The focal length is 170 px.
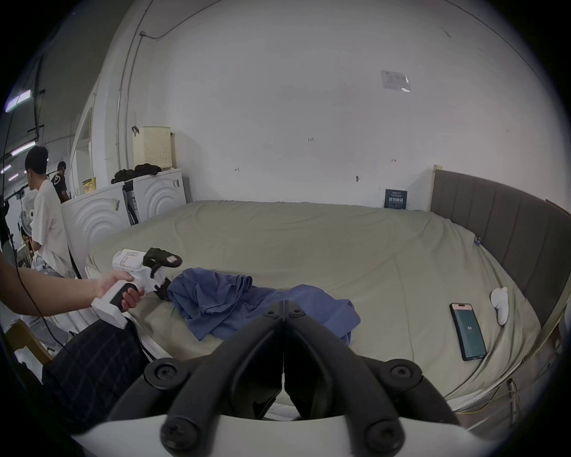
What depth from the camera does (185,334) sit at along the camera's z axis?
263mm

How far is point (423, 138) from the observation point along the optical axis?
86.2 cm

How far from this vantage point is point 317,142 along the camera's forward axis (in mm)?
1132

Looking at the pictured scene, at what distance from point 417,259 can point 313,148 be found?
100.7 centimetres

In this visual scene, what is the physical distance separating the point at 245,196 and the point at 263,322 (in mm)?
1457

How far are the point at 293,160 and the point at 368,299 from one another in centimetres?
112.4

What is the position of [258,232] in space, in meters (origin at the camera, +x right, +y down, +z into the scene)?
(-0.113, 0.015, 0.722)

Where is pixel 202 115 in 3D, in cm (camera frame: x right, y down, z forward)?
(-78.5, -108.3, 128.8)

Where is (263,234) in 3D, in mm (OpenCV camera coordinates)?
(-90, 26, 698)

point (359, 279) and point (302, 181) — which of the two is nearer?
point (359, 279)

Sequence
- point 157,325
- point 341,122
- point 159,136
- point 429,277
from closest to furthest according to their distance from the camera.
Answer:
point 157,325 < point 429,277 < point 341,122 < point 159,136

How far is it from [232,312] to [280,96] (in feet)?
4.592

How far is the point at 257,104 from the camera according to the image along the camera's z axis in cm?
113.3

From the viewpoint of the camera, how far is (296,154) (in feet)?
3.960

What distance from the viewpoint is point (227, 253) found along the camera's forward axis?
1.843ft

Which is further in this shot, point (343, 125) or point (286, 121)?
point (286, 121)

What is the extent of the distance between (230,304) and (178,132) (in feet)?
6.405

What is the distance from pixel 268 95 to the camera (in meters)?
1.082

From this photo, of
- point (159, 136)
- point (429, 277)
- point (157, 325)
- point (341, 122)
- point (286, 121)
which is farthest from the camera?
point (159, 136)

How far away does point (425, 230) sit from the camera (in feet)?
2.055

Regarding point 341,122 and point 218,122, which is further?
point 218,122

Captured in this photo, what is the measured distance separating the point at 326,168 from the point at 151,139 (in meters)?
1.643

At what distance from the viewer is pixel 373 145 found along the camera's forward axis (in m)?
1.016
